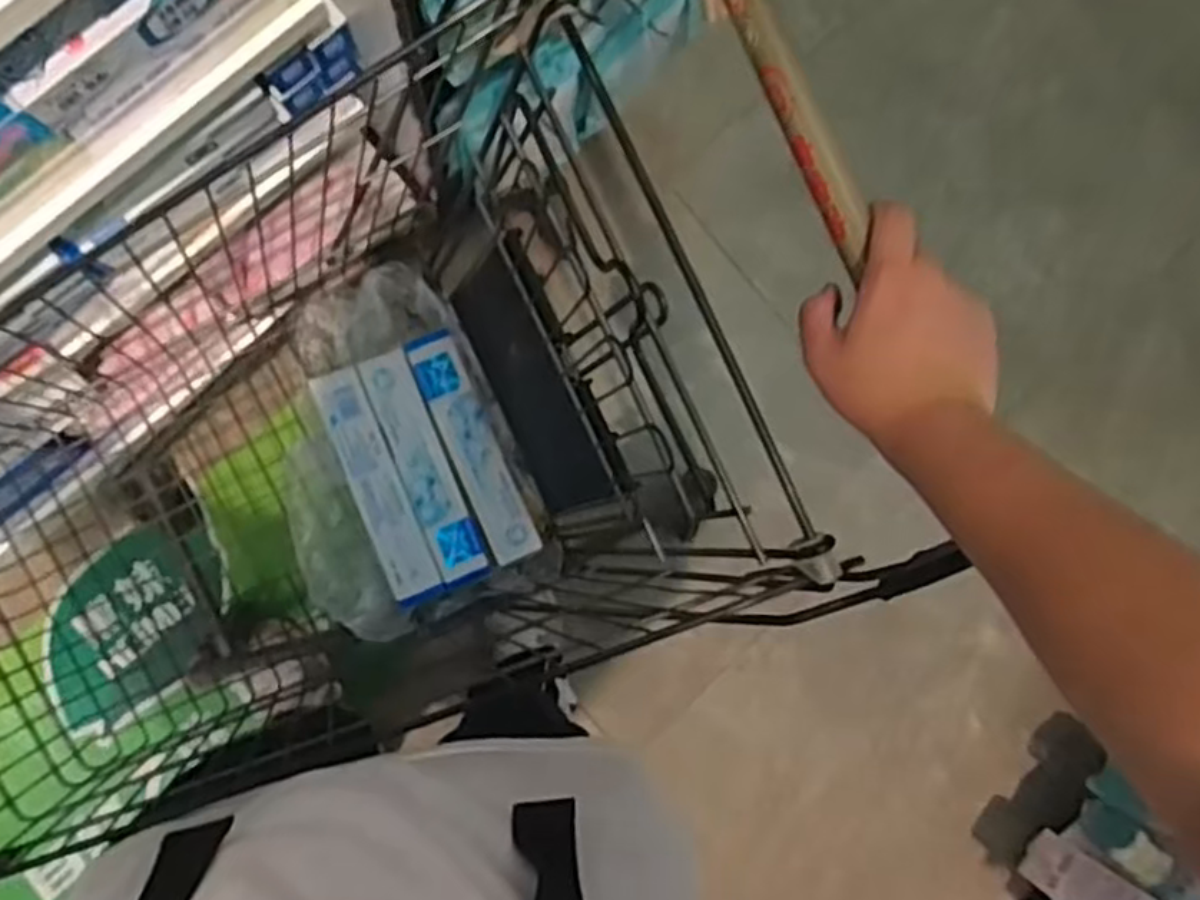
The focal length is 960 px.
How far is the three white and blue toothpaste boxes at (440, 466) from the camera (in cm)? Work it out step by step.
Opposite edges: (379, 353), (472, 578)
Actual span ≈ 23.5 cm
Span in the image = √((472 − 379)² + (578 − 353)²) = 243 px
Depth = focal length × actual span ÷ span in the image = 960 × 23.5 ÷ 243 = 92.8 cm
